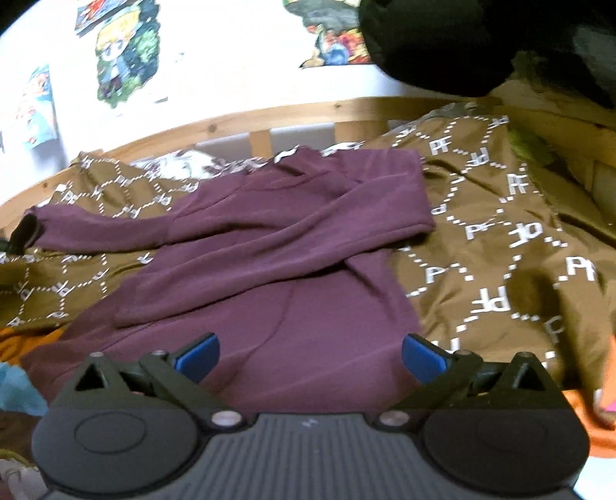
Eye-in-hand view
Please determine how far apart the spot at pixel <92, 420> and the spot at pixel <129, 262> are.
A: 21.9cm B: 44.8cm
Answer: B
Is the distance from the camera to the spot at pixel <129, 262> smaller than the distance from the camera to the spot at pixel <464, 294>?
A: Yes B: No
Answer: B
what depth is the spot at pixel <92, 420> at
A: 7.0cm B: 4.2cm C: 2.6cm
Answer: B
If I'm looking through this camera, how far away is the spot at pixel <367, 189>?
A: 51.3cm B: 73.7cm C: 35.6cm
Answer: C
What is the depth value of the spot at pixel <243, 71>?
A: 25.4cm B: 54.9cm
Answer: B
